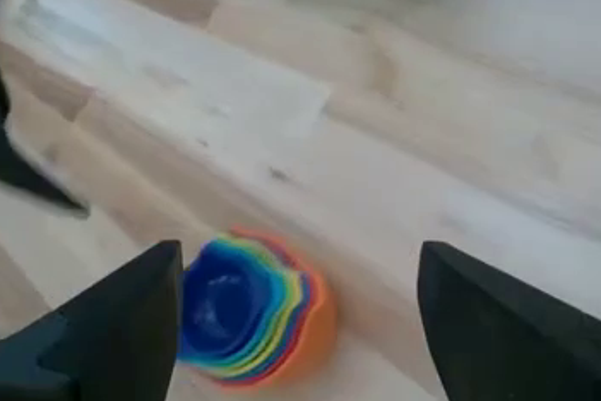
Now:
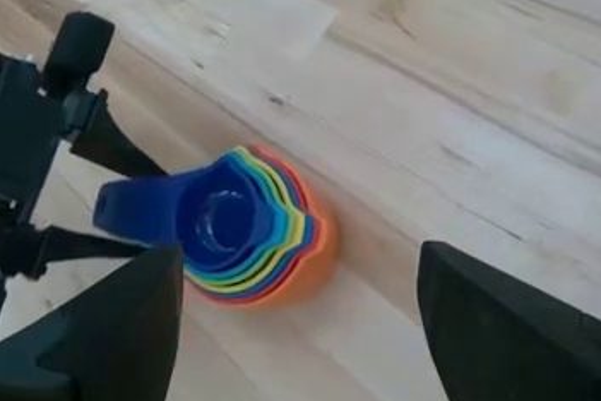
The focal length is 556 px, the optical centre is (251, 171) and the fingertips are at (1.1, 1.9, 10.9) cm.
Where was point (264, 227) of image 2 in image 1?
[263, 300]
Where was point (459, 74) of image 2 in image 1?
[450, 144]
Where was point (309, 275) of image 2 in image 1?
[315, 342]
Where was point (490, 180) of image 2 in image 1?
[487, 247]
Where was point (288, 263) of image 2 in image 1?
[293, 329]
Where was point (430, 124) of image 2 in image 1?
[426, 193]
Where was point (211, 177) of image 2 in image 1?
[208, 261]
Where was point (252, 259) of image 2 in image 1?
[256, 337]
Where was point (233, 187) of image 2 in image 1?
[231, 270]
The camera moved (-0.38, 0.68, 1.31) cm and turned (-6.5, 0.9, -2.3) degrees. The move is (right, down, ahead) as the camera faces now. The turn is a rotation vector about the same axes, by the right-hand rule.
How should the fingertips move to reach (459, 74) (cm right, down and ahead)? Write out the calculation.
Match in image 1: (450, 144)
Lens distortion: small, but the parallax is too slight for a reliable depth
Depth by eye: about 32.0 cm
Right of the camera = (x - centre x) * depth / focal length = (459 - 251) * 32.0 / 556 = 12.0 cm
Down from the camera = (y - centre y) * depth / focal length = (74 - 171) * 32.0 / 556 = -5.6 cm
From the fingertips = (right, down, depth) - fingertips = (12.0, -5.6, 32.0) - (1.1, 1.9, 10.9) = (10.9, -7.5, 21.1) cm
Is that point where the fingertips would close? no
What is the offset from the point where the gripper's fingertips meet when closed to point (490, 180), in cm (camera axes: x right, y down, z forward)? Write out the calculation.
Match in image 1: (487, 247)
Lens distortion: small
Without the rotation = (487, 247) rotated by (6.5, -0.9, 2.3) degrees = (473, 192)
Parallax in x = 473 - 490 = -17 px
Pixels from centre = 473 - 251 = 222 px
Depth = (focal length * move right - pixels from centre * move ahead) / parallax = (556 * (-0.38) - 222 * 1.31) / (-17) = (-211.28 - 290.82) / (-17) = -502.1 / (-17) = 29.5 cm
Right of the camera = (x - centre x) * depth / focal length = (490 - 251) * 29.5 / 556 = 12.7 cm
Down from the camera = (y - centre y) * depth / focal length = (180 - 171) * 29.5 / 556 = 0.5 cm
From the fingertips = (right, down, depth) - fingertips = (12.7, 0.5, 29.5) - (1.1, 1.9, 10.9) = (11.6, -1.4, 18.6) cm
Is that point where the fingertips would close? no
